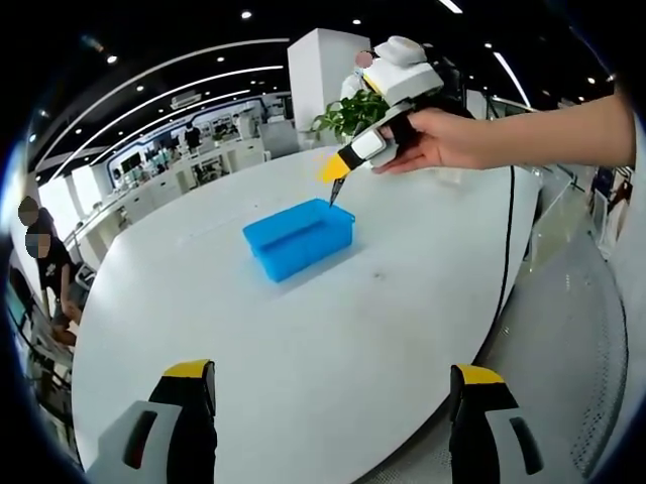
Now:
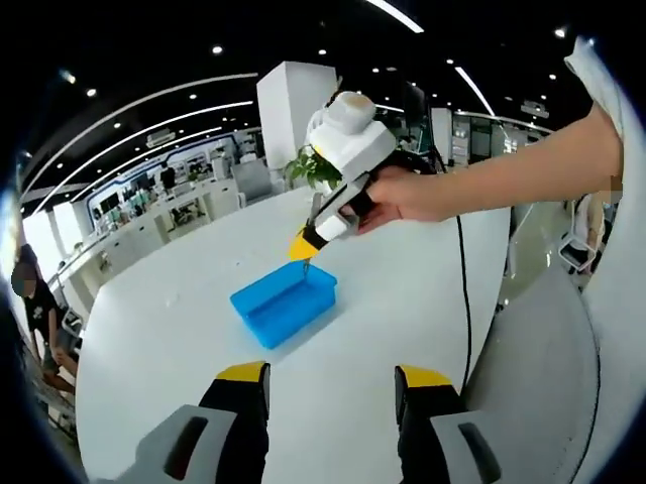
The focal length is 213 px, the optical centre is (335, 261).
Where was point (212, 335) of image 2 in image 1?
[219, 268]
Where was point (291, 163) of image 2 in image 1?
[319, 117]
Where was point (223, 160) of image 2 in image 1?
[250, 120]
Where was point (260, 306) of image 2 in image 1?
[274, 241]
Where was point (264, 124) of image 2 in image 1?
[294, 88]
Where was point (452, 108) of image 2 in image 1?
[488, 93]
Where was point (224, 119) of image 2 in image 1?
[252, 82]
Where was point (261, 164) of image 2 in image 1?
[289, 126]
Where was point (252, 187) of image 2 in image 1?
[279, 146]
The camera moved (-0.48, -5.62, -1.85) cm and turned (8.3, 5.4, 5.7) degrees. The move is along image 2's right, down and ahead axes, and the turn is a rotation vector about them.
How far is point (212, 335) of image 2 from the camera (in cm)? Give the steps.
In image 1: (219, 268)
Lens distortion: too large to triangulate
Depth: about 34.5 cm
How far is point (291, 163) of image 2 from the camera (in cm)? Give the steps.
In image 1: (319, 117)
Lens distortion: too large to triangulate
Depth: about 74.2 cm
